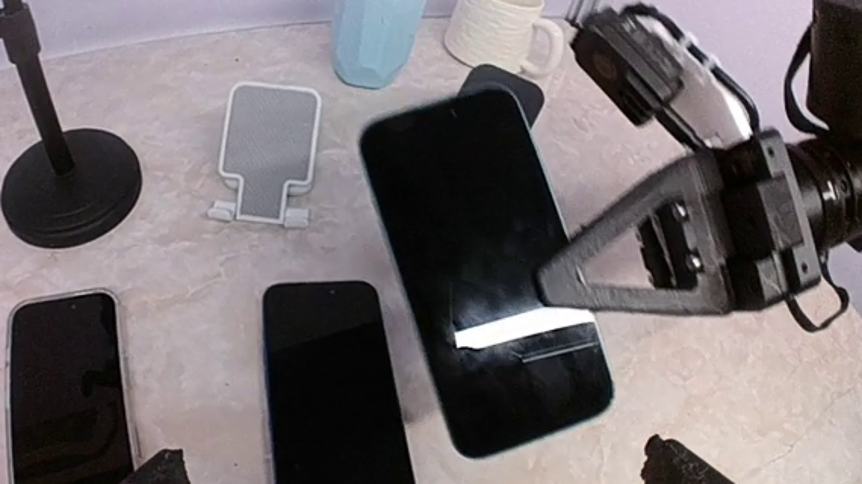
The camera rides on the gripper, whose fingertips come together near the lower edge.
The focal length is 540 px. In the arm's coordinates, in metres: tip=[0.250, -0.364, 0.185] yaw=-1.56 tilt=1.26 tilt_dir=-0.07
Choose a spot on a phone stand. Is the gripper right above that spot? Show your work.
Phone stand: at (266, 148)
Spot straight below the gripper: below the image
Gap right in the image ≈ -0.069 m
Gap up in the image ≈ 0.255 m
Image right, in the arm's axes = (cos(yaw), sin(yaw)) = (cos(-1.56), sin(-1.56)) = (0.011, -1.000)
Image up, in the arm's axes = (-sin(yaw), cos(yaw)) = (1.000, 0.011)
Move = gap right × image right + gap up × image up = -0.069 × (0.011, -1.000) + 0.255 × (1.000, 0.011) = (0.254, 0.072) m
Goal = tip + move = (0.250, -0.364) + (0.254, 0.072) = (0.504, -0.292) m
Length of the move = √(0.254² + 0.072²) = 0.264 m
Lined up (within 0.02 m)? 0.264 ≥ 0.02, so no
